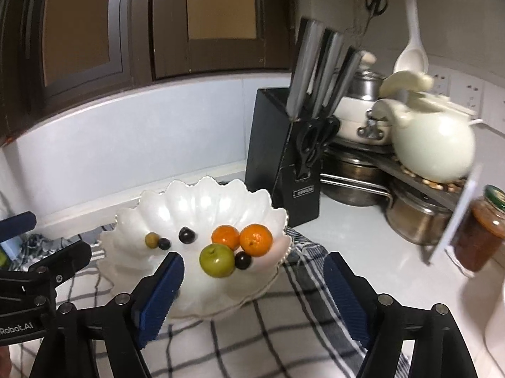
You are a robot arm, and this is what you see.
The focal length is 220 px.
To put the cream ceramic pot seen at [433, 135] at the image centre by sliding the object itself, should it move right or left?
Left

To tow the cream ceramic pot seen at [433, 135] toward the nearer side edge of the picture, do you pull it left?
No

